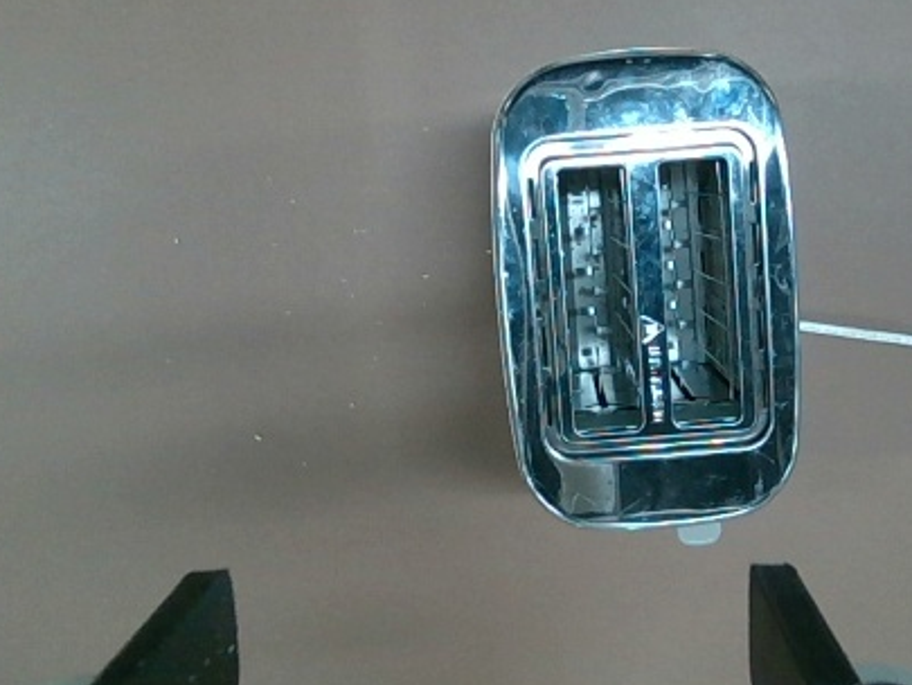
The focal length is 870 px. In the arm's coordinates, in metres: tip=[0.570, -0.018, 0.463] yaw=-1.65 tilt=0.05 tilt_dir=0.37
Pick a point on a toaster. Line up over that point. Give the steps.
Toaster: pixel (651, 291)
Where the gripper would land: (537, 341)
Offset right in the picture: about 0.059 m
Offset up in the picture: about 0.026 m
Picture right, in the arm's axes = (cos(yaw), sin(yaw)) = (cos(-1.65), sin(-1.65)) = (-0.079, -0.997)
Picture up, in the arm's axes = (-sin(yaw), cos(yaw)) = (0.997, -0.079)
Move = offset right * picture right + offset up * picture up = 0.059 * (-0.079, -0.997) + 0.026 * (0.997, -0.079) = (0.021, -0.061) m
New position = tip + move = (0.570, -0.018) + (0.021, -0.061) = (0.591, -0.079) m
Length of the move = sqrt(0.021^2 + (-0.061)^2) = 0.065 m
Lined up already (within 0.02 m)? 0.065 >= 0.02, so no
